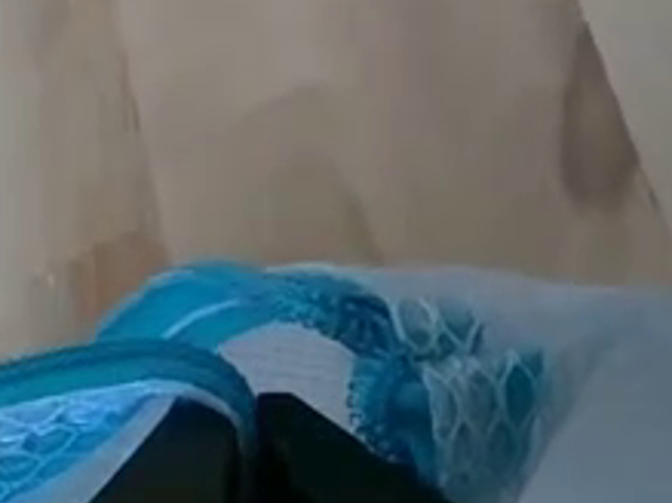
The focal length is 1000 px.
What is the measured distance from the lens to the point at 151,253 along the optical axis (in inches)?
7.87

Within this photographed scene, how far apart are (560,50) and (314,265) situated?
0.178 feet

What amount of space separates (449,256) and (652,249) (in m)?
0.031

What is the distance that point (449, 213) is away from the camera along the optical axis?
17.2 centimetres

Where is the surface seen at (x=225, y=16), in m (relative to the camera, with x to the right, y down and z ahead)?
(-0.023, -0.047, 0.199)

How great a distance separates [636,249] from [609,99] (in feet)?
0.078

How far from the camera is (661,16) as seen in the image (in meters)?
0.161

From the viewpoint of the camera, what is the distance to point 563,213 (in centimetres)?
16.4

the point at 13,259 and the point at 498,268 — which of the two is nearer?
the point at 498,268

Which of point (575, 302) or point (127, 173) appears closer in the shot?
point (575, 302)

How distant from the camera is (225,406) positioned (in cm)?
9.9

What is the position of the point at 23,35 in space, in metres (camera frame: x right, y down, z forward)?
(-0.074, -0.051, 0.227)

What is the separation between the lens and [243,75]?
0.195m

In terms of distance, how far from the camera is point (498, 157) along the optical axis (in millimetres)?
169

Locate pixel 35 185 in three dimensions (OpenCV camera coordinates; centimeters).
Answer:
(-6.8, -1.5, 21.8)

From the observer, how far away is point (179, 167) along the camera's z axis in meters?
0.200

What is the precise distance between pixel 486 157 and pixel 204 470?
0.101m

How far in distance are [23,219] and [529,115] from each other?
115mm

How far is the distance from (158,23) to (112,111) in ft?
0.070

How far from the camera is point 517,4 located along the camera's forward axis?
172 millimetres

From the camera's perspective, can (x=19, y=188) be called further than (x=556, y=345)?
Yes
